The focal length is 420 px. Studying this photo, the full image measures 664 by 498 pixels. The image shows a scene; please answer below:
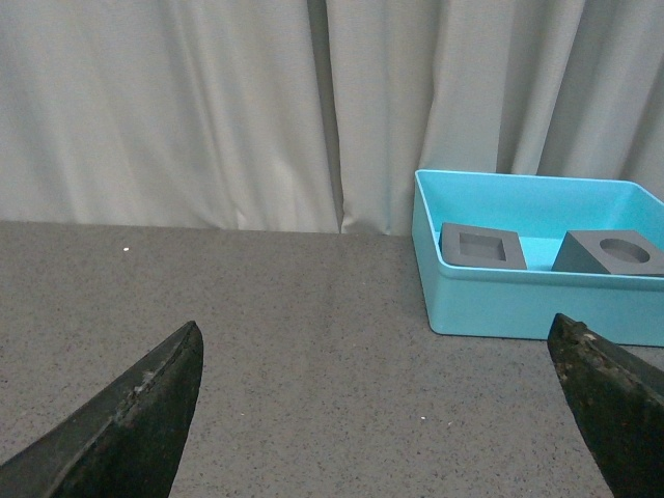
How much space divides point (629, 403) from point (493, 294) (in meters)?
0.362

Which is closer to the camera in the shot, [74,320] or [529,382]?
[529,382]

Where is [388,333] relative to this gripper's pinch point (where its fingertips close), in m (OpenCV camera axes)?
(0.054, 0.070, 0.367)

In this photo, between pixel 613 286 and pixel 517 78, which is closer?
pixel 613 286

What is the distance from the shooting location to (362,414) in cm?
38.1

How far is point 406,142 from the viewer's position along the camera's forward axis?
0.579m

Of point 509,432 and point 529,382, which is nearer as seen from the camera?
point 509,432

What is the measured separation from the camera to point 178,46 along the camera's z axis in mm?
511

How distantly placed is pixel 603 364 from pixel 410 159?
1.770 ft

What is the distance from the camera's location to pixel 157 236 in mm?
626

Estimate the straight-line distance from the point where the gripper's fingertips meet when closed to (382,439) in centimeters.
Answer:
29.8

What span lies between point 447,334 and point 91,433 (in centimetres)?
44.2

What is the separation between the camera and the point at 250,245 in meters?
0.615

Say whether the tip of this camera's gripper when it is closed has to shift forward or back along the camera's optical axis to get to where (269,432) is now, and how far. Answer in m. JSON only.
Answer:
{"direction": "forward", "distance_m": 0.262}

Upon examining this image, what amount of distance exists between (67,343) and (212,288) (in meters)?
0.165

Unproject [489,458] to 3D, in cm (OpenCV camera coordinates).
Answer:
(13.4, 17.2, 34.9)

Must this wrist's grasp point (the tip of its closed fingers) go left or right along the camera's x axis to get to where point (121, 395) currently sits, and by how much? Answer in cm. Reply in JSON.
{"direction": "left", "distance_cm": 4.7}

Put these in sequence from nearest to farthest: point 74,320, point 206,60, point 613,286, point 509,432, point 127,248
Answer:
point 509,432 → point 613,286 → point 74,320 → point 206,60 → point 127,248

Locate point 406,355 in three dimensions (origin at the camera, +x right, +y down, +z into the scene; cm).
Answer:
(8.0, 10.7, 44.3)

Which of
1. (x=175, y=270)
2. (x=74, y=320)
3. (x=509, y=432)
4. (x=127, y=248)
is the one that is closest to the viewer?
(x=509, y=432)

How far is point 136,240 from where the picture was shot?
616 millimetres

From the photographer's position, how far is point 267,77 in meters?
0.525

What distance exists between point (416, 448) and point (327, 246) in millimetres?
329

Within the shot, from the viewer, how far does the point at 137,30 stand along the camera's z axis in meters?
0.498

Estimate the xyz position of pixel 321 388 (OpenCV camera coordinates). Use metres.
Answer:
(-0.010, 0.130, 0.404)

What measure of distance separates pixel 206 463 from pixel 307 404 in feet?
0.327

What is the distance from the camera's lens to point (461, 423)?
0.375 metres
